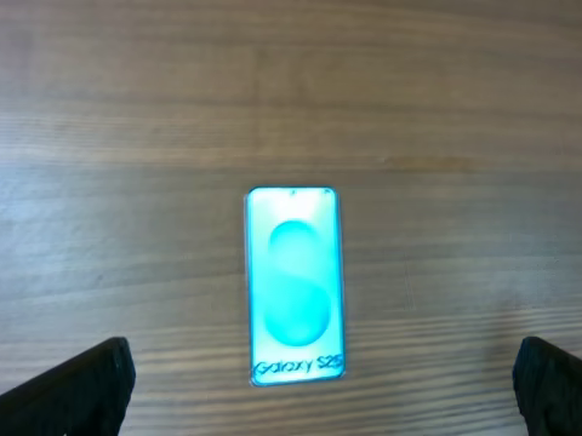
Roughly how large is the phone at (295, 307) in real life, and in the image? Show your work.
True span ≈ 14.3 cm
Opposite edges: (291, 188), (298, 381)
Apparent span = √((298 − 291)² + (381 − 188)²) = 193 px
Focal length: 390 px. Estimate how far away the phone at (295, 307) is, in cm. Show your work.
Distance = focal length × true span / apparent span = 390 × 14.3 / 193 = 28.9 cm
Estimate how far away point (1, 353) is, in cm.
25.2
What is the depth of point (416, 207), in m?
0.334
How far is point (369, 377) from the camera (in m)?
0.305
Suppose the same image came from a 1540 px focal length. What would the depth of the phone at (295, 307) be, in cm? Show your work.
Distance = focal length × true span / apparent span = 1540 × 14.3 / 193 = 114.1 cm
